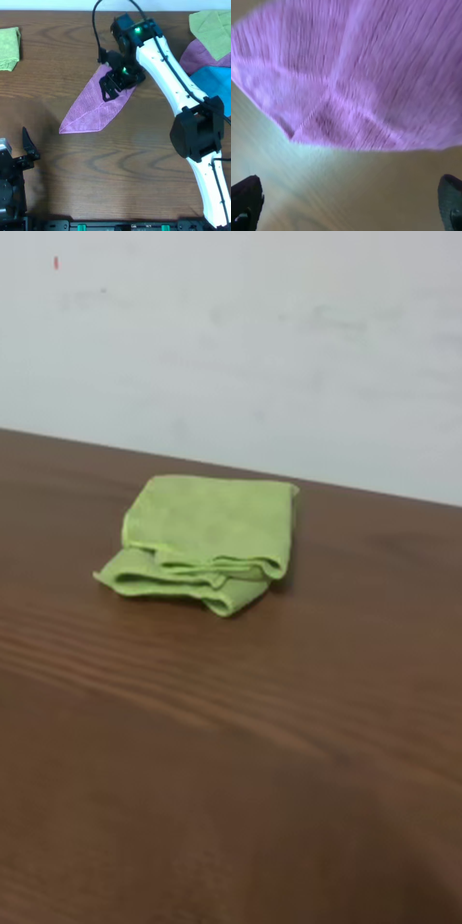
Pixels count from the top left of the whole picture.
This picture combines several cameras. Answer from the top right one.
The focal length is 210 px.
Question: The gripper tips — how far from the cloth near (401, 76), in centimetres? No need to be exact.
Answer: about 10 cm

